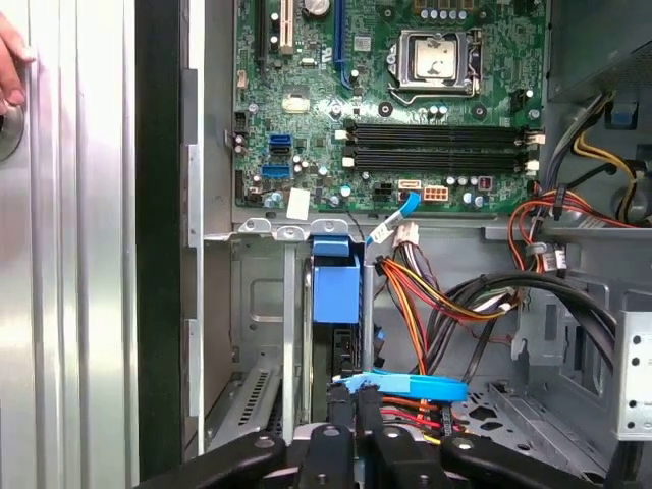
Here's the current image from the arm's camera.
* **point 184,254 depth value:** 17.5 centimetres
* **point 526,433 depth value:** 27.1 centimetres
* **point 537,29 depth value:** 32.1 centimetres
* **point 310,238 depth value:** 19.1 centimetres
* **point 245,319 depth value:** 34.7 centimetres
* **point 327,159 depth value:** 32.6 centimetres
